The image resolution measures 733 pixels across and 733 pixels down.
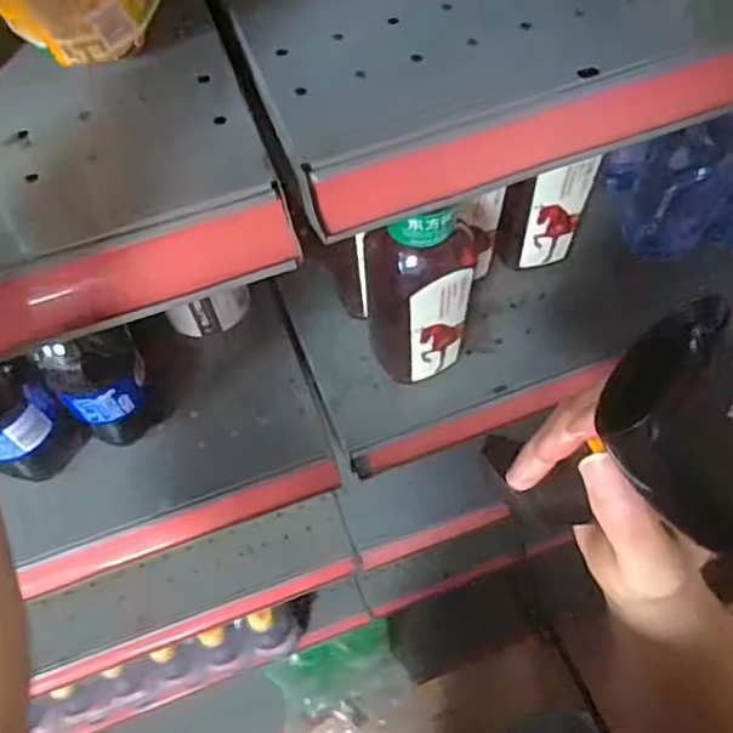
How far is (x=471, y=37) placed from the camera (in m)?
0.309

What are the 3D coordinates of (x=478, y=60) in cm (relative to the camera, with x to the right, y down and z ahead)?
(4.6, -12.5, 30.3)

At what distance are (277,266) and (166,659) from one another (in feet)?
2.554

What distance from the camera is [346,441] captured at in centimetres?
54.8

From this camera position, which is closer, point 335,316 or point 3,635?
point 3,635

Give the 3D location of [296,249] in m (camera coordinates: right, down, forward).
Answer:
(-0.027, -0.046, 0.289)

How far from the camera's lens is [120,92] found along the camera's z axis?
11.99 inches

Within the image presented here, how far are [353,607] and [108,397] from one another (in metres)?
0.697

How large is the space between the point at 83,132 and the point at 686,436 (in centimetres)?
118.8

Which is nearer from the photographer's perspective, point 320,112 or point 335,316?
point 320,112

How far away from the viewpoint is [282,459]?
54.9cm

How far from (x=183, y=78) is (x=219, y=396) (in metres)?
0.288

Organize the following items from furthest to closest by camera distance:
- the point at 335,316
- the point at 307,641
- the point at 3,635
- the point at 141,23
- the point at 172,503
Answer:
1. the point at 307,641
2. the point at 335,316
3. the point at 172,503
4. the point at 141,23
5. the point at 3,635

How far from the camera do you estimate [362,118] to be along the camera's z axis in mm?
294

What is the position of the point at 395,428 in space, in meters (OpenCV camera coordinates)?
(0.021, 0.046, 0.550)

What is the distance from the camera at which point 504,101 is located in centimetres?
29.7

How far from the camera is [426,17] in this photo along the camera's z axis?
31.7 centimetres

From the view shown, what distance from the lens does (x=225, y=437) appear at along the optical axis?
546 mm

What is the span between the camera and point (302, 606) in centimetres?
104.4

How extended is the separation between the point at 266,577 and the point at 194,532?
27.2cm

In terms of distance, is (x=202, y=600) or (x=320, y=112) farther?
(x=202, y=600)

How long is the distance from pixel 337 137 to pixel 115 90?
96 mm

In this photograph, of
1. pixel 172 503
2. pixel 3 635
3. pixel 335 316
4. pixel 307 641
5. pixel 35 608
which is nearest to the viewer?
pixel 3 635
